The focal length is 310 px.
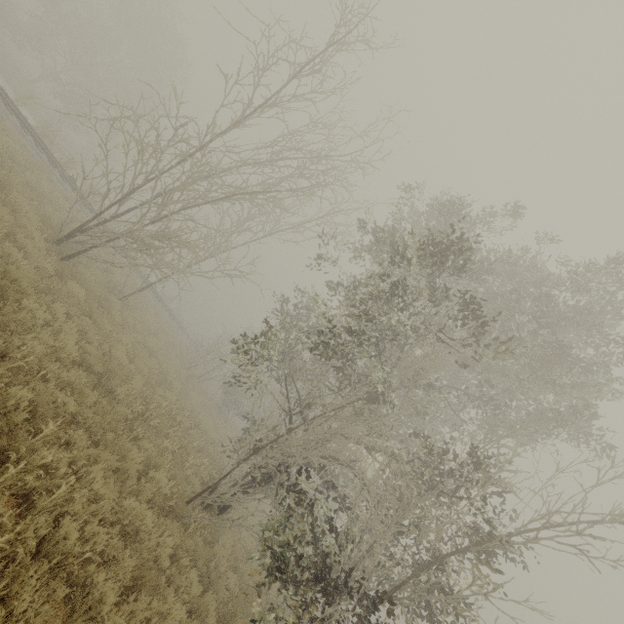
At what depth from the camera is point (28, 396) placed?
4918mm

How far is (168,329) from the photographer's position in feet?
87.0

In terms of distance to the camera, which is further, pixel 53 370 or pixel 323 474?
pixel 323 474

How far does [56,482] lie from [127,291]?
1691cm

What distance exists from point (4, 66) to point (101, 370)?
32.7 metres

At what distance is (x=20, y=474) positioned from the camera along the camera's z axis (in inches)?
149

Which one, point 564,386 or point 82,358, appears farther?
point 564,386

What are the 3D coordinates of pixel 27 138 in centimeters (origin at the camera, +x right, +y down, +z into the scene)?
(-1430, -871, 1570)

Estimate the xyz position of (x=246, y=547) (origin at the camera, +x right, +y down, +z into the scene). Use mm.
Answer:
(-2350, 8408, 11141)

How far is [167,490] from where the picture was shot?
25.0 feet

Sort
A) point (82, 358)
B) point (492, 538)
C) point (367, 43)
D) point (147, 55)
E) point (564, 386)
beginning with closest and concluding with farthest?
1. point (492, 538)
2. point (82, 358)
3. point (564, 386)
4. point (367, 43)
5. point (147, 55)

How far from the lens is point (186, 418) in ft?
47.8

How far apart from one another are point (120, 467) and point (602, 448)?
14.1 meters

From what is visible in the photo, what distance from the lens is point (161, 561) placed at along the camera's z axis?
6.39m

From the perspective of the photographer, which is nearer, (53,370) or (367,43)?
(53,370)

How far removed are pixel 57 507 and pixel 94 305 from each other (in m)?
8.51

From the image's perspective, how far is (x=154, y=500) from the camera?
7.33m

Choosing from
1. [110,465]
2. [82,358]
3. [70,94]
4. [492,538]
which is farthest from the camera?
[70,94]

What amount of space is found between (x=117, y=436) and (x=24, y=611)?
3656 mm

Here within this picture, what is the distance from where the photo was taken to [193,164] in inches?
468

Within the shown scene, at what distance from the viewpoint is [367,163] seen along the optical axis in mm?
14758

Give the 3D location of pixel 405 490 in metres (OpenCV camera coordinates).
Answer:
(2.15, 4.13, 7.20)
